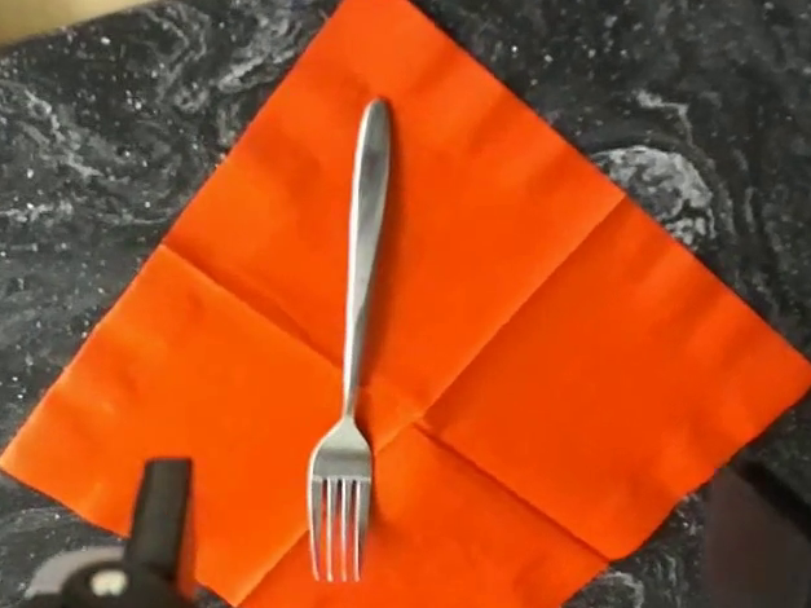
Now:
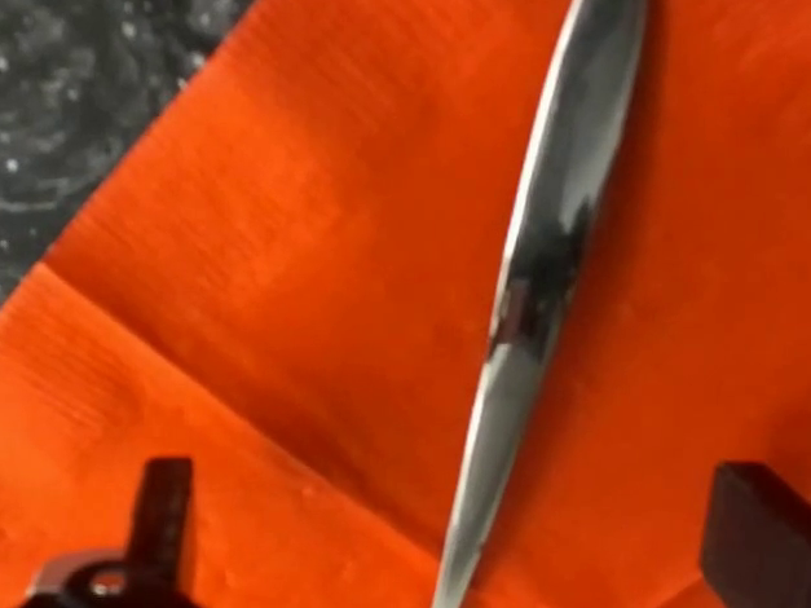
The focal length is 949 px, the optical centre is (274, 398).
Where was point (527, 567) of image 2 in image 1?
[386, 370]
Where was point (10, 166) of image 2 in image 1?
[147, 204]
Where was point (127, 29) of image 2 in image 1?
[194, 146]
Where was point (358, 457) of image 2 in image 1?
[303, 324]
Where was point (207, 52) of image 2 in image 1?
[226, 153]
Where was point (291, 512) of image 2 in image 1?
[275, 356]
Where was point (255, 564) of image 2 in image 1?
[260, 387]
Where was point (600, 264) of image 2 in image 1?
[392, 224]
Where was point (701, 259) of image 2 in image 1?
[433, 218]
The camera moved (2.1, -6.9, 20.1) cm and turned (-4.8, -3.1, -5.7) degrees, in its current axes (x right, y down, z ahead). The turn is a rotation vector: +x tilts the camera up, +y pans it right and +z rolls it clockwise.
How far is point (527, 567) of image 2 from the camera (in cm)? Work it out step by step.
Same point in image 1: (386, 370)
Lens distortion: small
Corrected for the turn = (386, 370) rotated by (4.8, 3.1, 5.7) degrees = (445, 304)
Disparity in y = 304 - 567 = -263 px
Pixels from centre = 304 - 398 = -94 px
Depth = (focal length * move down - pixels from centre * move ahead) / disparity = (949 * (-6.9) - (-94) * 20.1) / (-263) = (-6548.1 - (-1889.4)) / (-263) = -4658.7 / (-263) = 17.7 cm
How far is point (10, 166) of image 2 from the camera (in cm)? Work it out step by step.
Same point in image 1: (147, 204)
Lens distortion: small
Corrected for the turn = (147, 204) rotated by (4.8, 3.1, 5.7) degrees = (221, 112)
Disparity in x = 221 - 10 = 211 px
Pixels from centre = 221 - 274 = -53 px
Depth = (focal length * move right - pixels from centre * move ahead) / disparity = (949 * 2.1 - (-53) * 20.1) / 211 = (1992.9 - (-1065.3)) / 211 = 3058.2 / 211 = 14.5 cm
